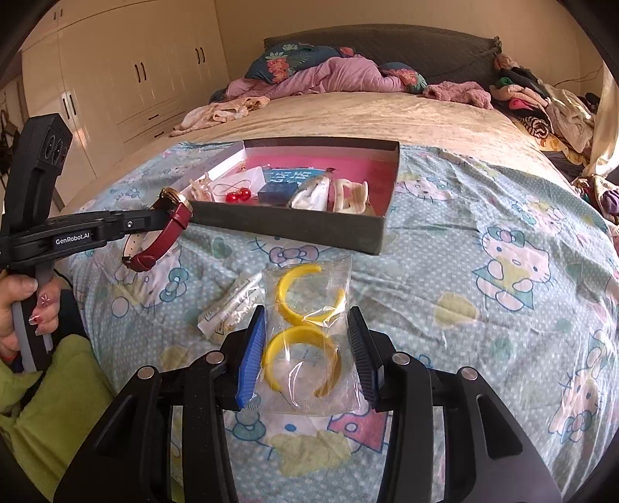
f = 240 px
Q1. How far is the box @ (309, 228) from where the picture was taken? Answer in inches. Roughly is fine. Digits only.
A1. 9

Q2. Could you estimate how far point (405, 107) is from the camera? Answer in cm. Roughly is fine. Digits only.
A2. 74

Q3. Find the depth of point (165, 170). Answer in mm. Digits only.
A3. 499

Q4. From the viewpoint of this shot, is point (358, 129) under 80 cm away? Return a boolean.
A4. true

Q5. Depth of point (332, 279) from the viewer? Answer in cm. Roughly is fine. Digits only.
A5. 13

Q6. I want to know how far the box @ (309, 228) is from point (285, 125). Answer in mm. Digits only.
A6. 537

